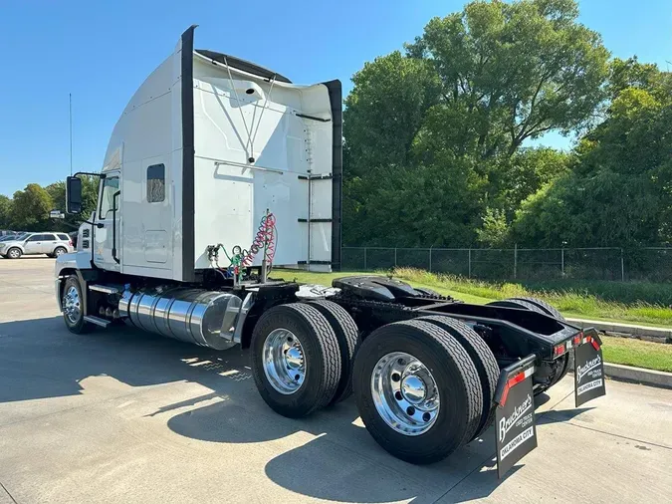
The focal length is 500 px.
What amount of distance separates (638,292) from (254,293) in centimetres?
1856

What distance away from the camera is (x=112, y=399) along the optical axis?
5535 mm

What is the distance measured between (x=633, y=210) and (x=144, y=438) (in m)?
24.3

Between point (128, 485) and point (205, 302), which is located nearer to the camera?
point (128, 485)

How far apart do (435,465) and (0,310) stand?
39.6 feet

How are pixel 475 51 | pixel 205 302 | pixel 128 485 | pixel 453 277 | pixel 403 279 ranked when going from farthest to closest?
pixel 475 51 > pixel 453 277 > pixel 403 279 > pixel 205 302 > pixel 128 485

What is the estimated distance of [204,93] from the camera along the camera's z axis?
659cm

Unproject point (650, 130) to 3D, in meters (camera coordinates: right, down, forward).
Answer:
(14.91, -5.73, 23.67)

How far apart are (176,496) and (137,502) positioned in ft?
0.82

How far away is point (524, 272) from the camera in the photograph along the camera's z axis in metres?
24.9

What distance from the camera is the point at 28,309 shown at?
12.3 metres

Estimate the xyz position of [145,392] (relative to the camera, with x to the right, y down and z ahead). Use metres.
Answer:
(-2.20, 1.63, 5.78)

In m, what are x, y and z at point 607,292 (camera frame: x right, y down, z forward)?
(10.99, 1.63, 20.19)

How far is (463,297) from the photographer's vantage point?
13.5 metres

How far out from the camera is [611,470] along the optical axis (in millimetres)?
3836

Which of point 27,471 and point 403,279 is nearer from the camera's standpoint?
point 27,471

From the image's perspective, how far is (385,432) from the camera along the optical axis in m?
4.11

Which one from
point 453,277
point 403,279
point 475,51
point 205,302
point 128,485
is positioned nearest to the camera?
point 128,485

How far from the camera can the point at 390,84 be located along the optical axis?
35.7 meters

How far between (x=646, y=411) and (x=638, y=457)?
130 cm

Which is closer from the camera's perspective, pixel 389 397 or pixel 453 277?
pixel 389 397

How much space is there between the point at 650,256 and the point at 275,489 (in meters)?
23.4

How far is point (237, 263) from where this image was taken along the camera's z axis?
6.84 meters
